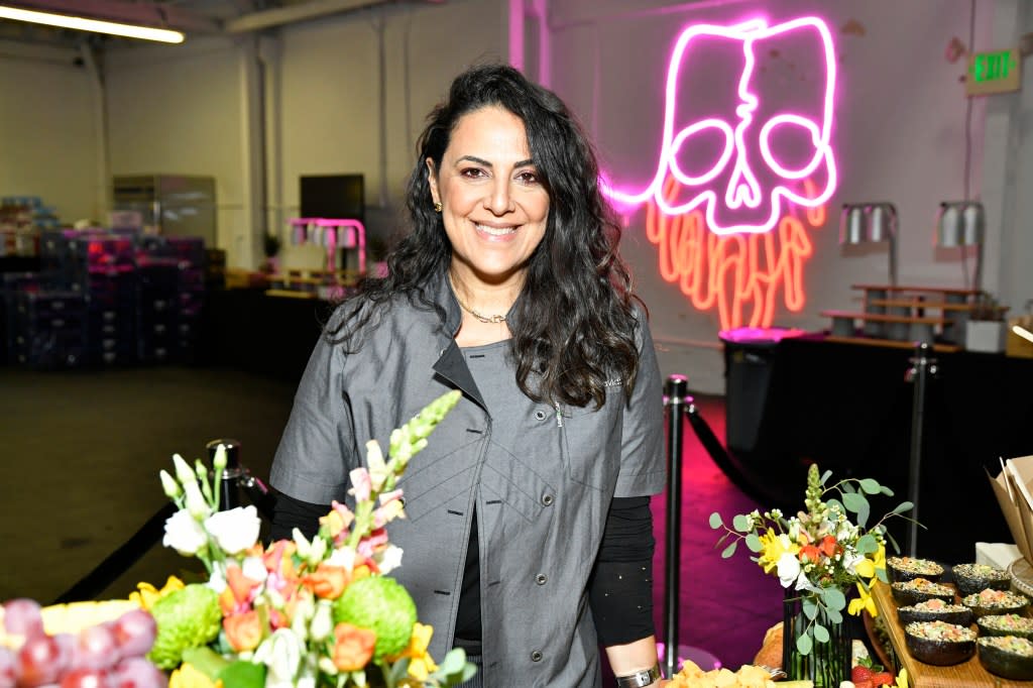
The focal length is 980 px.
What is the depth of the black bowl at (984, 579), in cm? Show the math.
Endpoints: (953, 582), (1007, 573)
Real size: about 9.0 cm
Apparent size = sqrt((1007 - 953)^2 + (582 - 573)^2) = 55 px
Depth = focal length * real size / apparent size = 980 * 9.0 / 55 = 160.4 cm
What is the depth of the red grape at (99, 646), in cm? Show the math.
Endpoints: (74, 653), (119, 653)
Real size: about 2.9 cm
Apparent size = 119 - 74 = 45 px
Depth = focal length * real size / apparent size = 980 * 2.9 / 45 = 63.2 cm
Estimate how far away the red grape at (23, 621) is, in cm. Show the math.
Endpoints: (2, 622), (43, 622)
Real size: about 2.6 cm
Apparent size = 43 - 2 = 41 px
Depth = focal length * real size / apparent size = 980 * 2.6 / 41 = 62.1 cm
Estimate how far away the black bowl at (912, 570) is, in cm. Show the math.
Endpoints: (887, 569), (944, 568)
Real size: about 9.6 cm
Apparent size = sqrt((944 - 887)^2 + (569 - 568)^2) = 57 px
Depth = focal length * real size / apparent size = 980 * 9.6 / 57 = 165.1 cm
